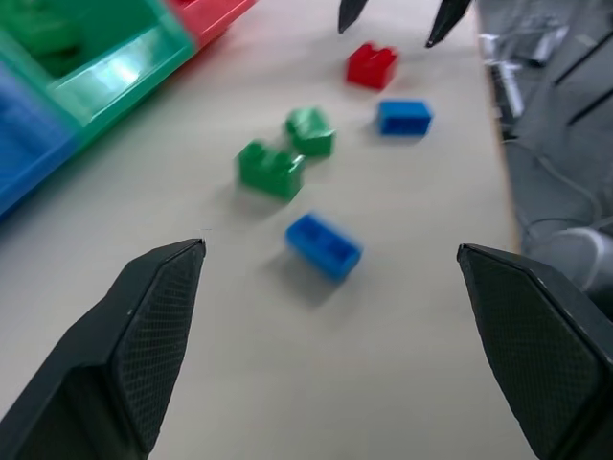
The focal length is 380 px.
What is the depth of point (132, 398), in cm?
6.1
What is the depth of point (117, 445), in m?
0.060
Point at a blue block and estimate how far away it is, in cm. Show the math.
Location: (324, 245)
Endpoints: (294, 222), (353, 268)
Apparent size = √((353 - 294)² + (268 - 222)²) = 75 px
Actual size ≈ 3.5 cm
Depth = focal length · actual size / apparent size = 380 · 3.5 / 75 = 17.7 cm
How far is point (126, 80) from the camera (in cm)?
21.3
